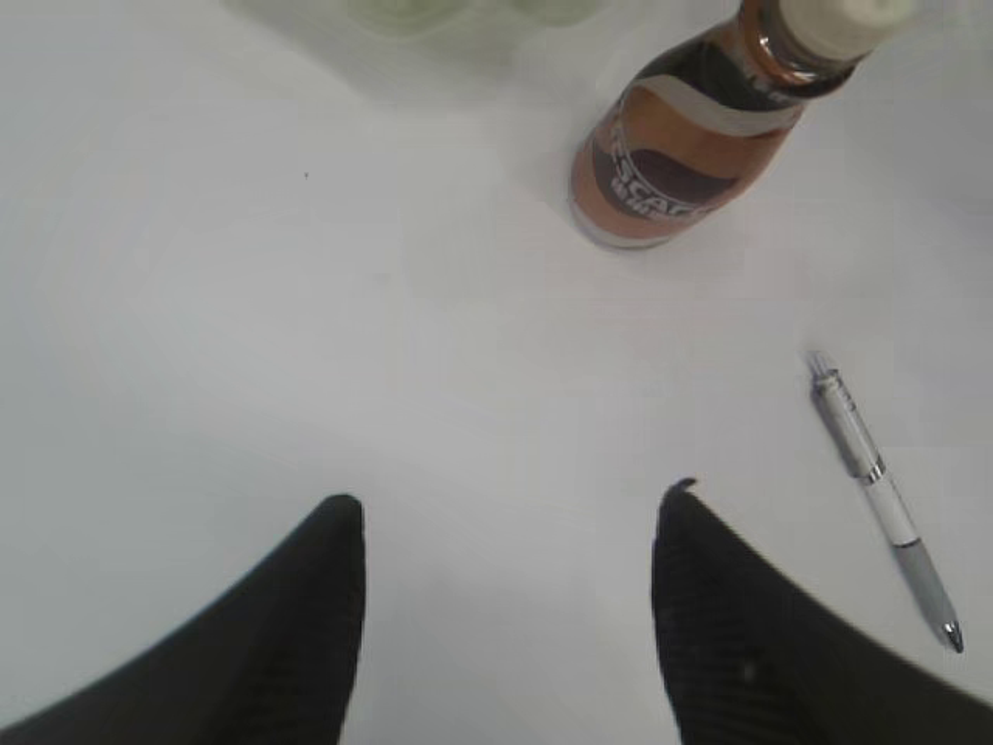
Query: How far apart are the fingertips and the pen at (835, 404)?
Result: Approximately 272 mm.
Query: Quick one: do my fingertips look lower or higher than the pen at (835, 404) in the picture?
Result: Lower.
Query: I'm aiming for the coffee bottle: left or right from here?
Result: Right.
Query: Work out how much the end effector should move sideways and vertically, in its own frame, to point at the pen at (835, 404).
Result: Right 149 mm; down 76 mm.
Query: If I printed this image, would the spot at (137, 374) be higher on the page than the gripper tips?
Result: Yes.
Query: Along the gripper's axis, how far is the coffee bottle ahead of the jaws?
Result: Approximately 153 mm.
